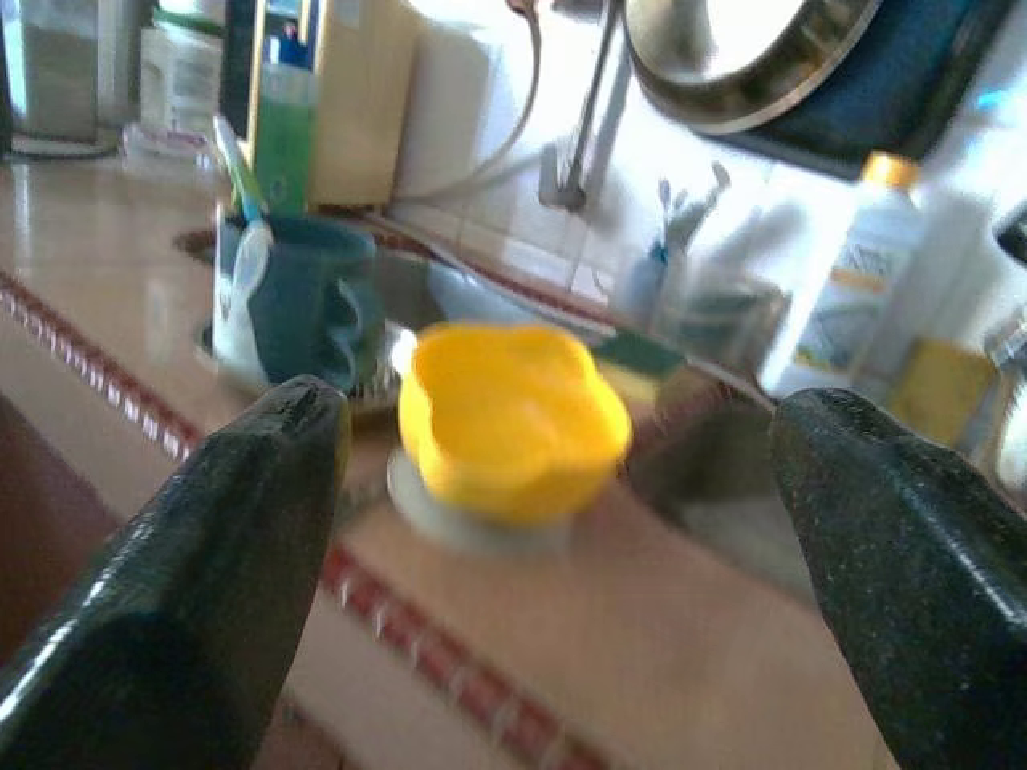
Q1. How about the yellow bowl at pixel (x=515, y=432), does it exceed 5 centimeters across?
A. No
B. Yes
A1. B. Yes

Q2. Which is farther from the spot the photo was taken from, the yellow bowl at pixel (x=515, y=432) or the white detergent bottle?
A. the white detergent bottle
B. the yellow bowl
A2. A. the white detergent bottle

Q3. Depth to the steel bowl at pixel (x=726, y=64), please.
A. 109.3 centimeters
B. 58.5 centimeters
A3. B. 58.5 centimeters

